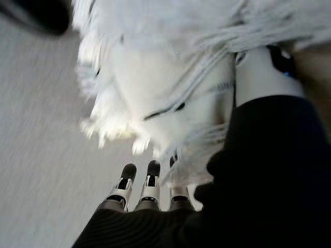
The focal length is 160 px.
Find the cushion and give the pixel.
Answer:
[170, 93]

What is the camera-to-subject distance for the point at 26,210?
0.766 ft

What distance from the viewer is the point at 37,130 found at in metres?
0.224

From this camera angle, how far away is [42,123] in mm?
226

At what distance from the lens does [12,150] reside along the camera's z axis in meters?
0.217

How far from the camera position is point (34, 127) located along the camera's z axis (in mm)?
223
